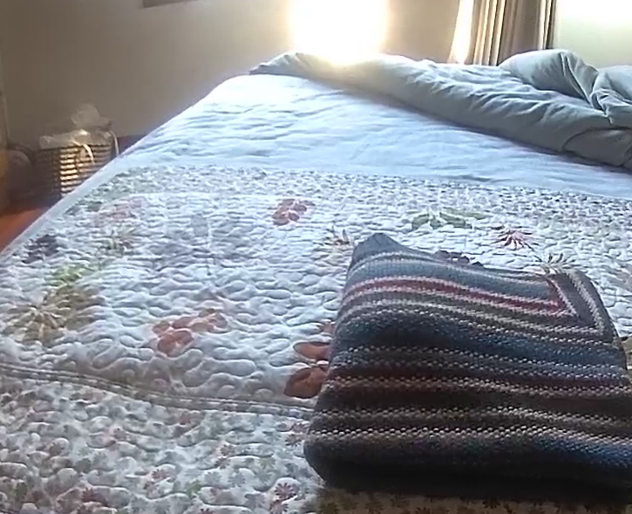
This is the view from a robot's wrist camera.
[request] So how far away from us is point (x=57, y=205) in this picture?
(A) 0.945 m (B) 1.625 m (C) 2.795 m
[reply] A
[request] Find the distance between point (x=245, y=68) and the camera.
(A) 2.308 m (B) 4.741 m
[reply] A
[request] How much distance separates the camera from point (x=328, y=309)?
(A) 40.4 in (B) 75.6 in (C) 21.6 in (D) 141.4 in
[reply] C
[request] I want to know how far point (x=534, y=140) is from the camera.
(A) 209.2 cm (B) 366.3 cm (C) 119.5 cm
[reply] C
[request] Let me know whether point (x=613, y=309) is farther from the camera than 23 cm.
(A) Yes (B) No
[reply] A
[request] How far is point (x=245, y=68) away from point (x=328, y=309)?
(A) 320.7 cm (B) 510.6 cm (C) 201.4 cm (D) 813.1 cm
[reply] C
